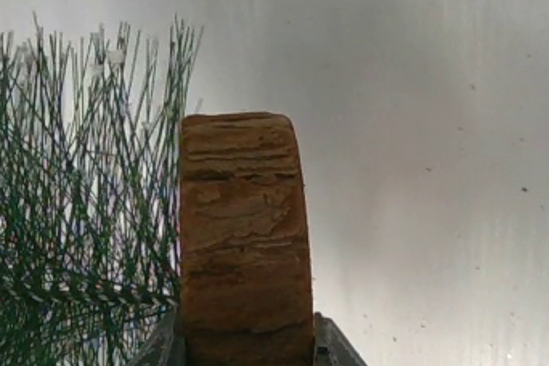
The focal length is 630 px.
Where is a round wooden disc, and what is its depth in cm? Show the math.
Location: (248, 297)
Endpoints: (182, 291), (310, 286)
Size in pixels = √((310 − 182)² + (291 − 286)²) = 128 px
Physical size ≈ 2.5 cm
Distance from the camera = focal length × physical size ÷ size in pixels = 630 × 2.5 ÷ 128 = 12.3 cm
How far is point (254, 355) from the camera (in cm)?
12.3
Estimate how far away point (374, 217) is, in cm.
19.2
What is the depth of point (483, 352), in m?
0.18
